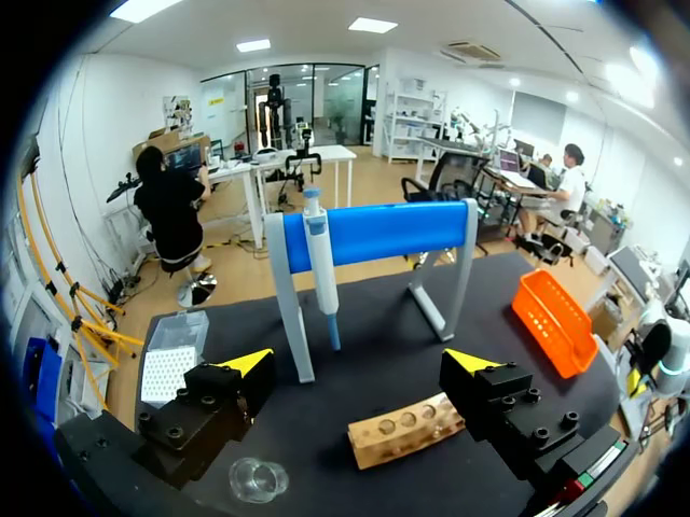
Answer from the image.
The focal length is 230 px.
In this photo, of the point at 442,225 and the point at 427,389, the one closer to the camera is the point at 442,225.
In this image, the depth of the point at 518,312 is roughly 0.48 m.
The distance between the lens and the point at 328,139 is 4.96 m.
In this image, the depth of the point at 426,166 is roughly 4.12 m.
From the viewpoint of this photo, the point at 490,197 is 1.76 m away.
